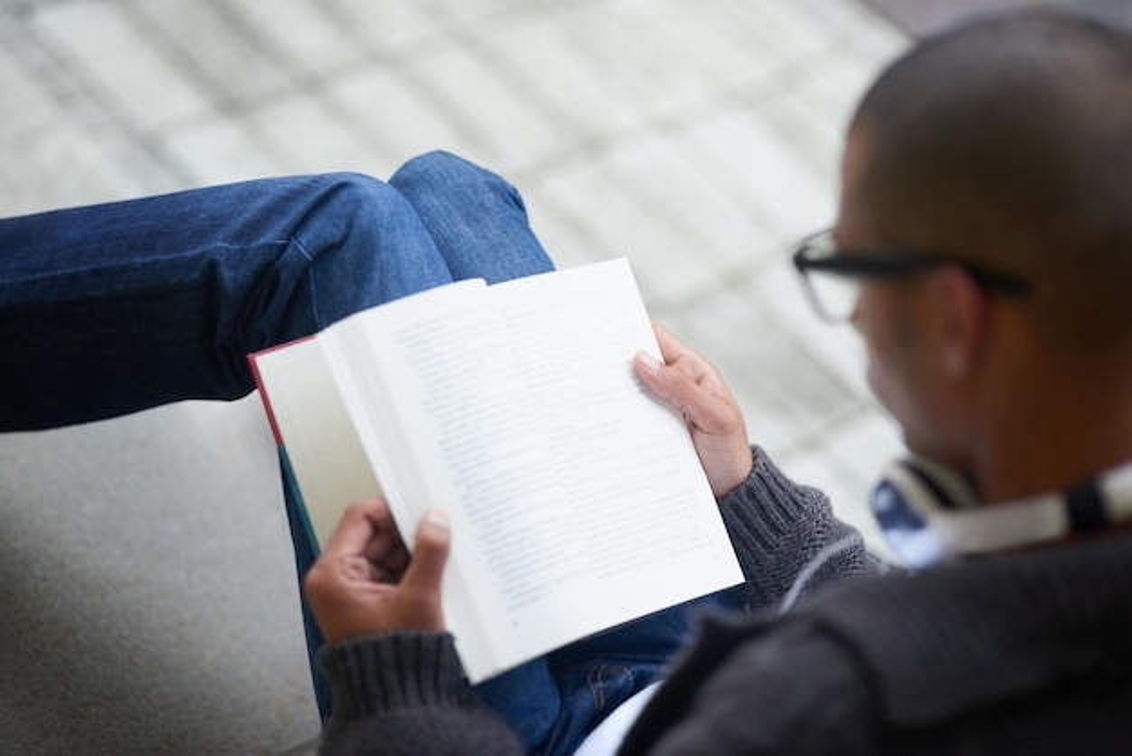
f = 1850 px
Q: Tell me if the headphone ear cup at pixel <917, 509> would slide into a 80 mm opening without touching the sides.
A: yes
Q: In the real world, how wide is the open book at pixel <509, 453>, in millimeters?
A: The open book at pixel <509, 453>: about 292 mm.
